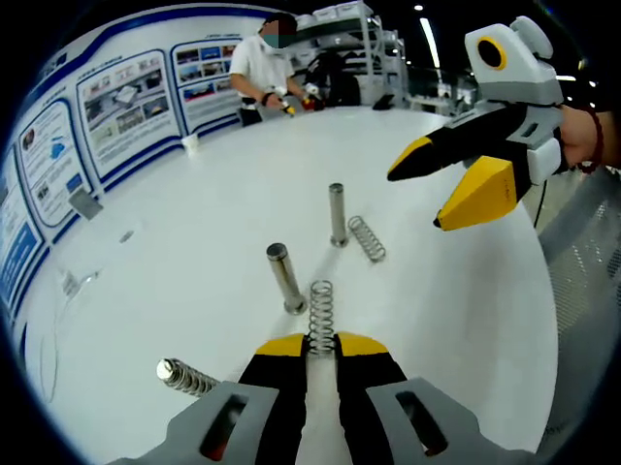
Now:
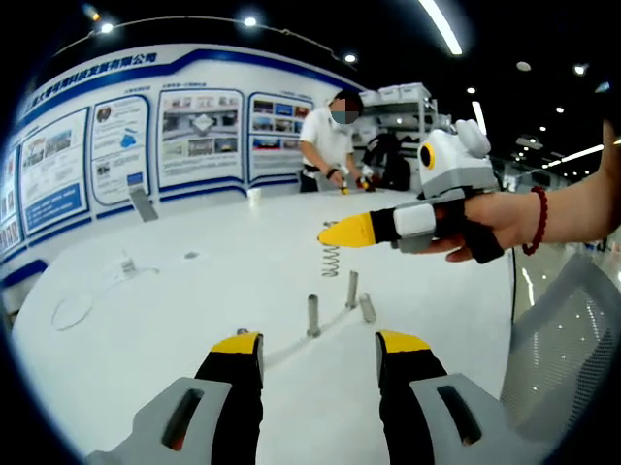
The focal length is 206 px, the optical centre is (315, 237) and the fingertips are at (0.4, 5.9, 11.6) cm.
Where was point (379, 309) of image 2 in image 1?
[384, 236]
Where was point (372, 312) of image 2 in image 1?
[376, 243]
